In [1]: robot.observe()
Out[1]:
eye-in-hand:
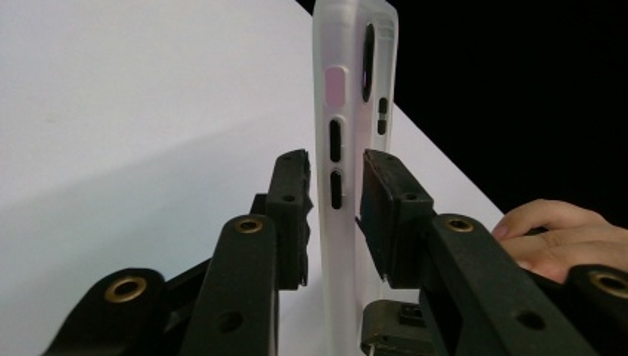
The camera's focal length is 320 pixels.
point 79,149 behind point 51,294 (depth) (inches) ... 2
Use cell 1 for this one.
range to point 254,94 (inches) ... 13
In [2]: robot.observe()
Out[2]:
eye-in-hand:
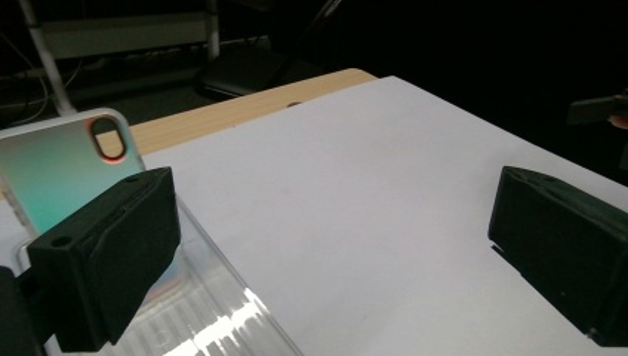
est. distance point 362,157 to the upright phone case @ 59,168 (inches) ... 13
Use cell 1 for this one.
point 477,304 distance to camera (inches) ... 2
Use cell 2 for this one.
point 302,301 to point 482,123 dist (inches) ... 19
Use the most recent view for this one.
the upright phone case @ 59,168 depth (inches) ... 8
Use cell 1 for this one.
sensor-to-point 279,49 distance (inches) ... 16
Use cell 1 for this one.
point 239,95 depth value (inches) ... 13
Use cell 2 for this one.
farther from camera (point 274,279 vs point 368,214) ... point 368,214
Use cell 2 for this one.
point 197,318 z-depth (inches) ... 10
